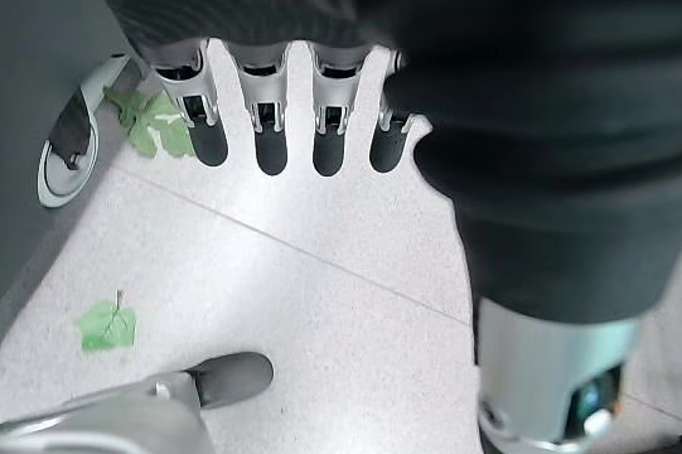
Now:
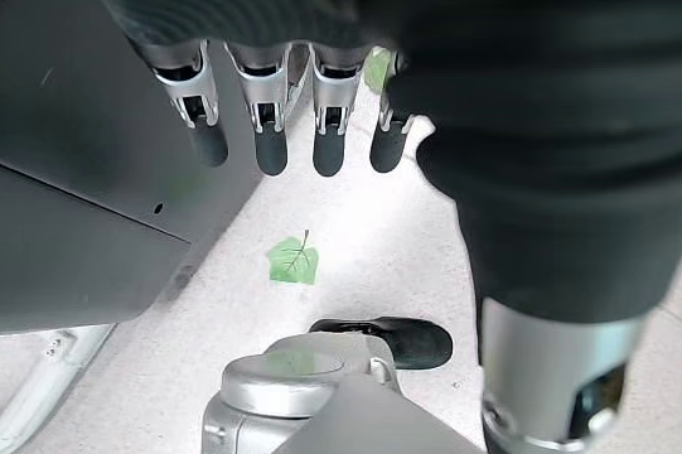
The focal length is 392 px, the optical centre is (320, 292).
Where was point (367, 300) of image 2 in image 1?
[192, 350]
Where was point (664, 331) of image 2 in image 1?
[443, 328]
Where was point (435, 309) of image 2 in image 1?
[259, 346]
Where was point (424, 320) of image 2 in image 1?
[249, 359]
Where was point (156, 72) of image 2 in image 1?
on the gripper
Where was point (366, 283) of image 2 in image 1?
[188, 334]
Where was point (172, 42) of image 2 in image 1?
on the gripper
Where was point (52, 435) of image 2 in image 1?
out of view
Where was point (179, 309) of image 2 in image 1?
out of view
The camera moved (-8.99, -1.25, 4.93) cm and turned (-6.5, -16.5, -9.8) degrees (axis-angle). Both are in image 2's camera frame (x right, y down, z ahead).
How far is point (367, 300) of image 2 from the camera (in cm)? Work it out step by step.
Match in image 1: (192, 350)
Lens distortion: small
With the camera's turn undone = (192, 350) rotated by (6.5, 16.5, 9.8) degrees = (306, 291)
Parallax in x = 306 − 367 = -61 px
Pixels from centre = 306 − 320 = -14 px
Depth = (focal length × move right − pixels from centre × move ahead) ÷ parallax = (392 × (-8.99) − (-14) × 4.93) ÷ (-61) = (-3524.08 − (-69.02)) ÷ (-61) = -3455.06 ÷ (-61) = 56.6 cm
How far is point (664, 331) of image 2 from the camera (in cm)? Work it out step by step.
Match in image 1: (443, 328)
Lens distortion: small
With the camera's turn undone = (443, 328) rotated by (6.5, 16.5, 9.8) degrees = (576, 319)
Parallax in x = 576 − 664 = -88 px
Pixels from centre = 576 − 320 = 256 px
Depth = (focal length × move right − pixels from centre × move ahead) ÷ parallax = (392 × (-8.99) − 256 × 4.93) ÷ (-88) = (-3524.08 − 1262.08) ÷ (-88) = -4786.16 ÷ (-88) = 54.4 cm
